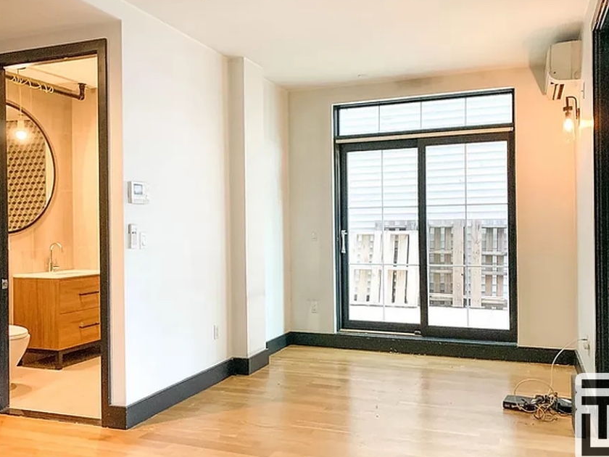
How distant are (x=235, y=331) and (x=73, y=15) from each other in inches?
106

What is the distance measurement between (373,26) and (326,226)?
2362mm

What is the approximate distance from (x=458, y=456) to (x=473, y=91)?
11.5 ft

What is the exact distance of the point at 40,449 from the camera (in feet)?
10.5

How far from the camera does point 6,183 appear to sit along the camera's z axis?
3963 mm

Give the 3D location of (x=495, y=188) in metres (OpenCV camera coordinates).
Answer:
(1.84, -0.39, 5.23)

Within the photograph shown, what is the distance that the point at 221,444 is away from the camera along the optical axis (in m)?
3.20

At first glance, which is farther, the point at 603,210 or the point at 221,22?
the point at 221,22

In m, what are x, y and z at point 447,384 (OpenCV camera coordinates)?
(1.15, 1.24, 4.34)

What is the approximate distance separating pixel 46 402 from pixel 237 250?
1.84 metres

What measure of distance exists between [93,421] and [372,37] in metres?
3.38

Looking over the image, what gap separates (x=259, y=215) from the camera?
197 inches

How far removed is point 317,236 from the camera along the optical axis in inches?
231

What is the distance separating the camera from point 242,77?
475 centimetres

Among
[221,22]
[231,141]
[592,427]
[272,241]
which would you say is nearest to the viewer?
[592,427]

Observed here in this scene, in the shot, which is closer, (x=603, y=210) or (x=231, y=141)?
(x=603, y=210)

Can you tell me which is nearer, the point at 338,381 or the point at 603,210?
the point at 603,210

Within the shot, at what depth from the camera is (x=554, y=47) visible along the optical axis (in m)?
4.21

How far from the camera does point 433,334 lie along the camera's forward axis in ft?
17.9

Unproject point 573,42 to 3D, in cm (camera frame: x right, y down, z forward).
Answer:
(203, -140, 409)

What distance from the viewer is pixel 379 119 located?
224 inches

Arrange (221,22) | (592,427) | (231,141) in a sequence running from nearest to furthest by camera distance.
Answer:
(592,427)
(221,22)
(231,141)

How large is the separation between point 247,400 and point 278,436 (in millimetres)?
760
